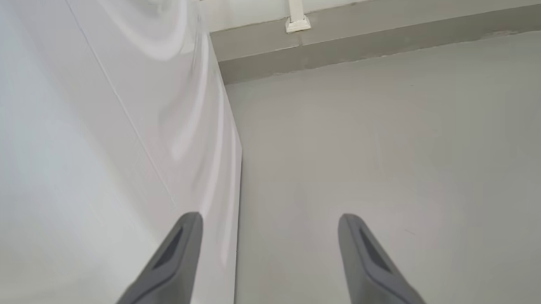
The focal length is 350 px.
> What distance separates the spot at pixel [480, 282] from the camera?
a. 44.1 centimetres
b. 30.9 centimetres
a
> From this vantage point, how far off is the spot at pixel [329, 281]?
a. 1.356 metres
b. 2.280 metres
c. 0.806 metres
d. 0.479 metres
d
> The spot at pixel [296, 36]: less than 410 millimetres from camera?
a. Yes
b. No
b
